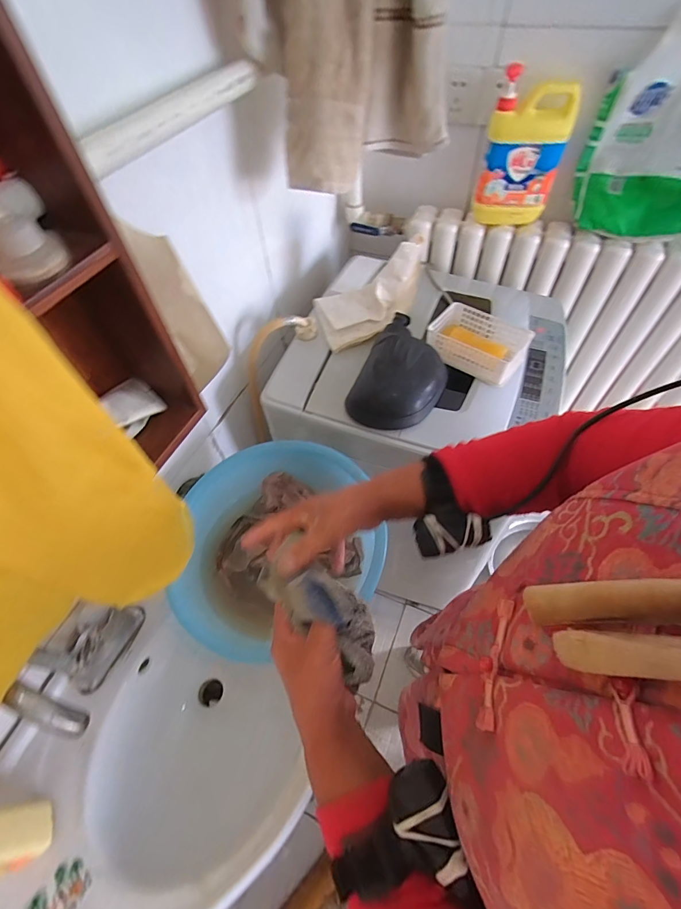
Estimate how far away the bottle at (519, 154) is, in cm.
78.4
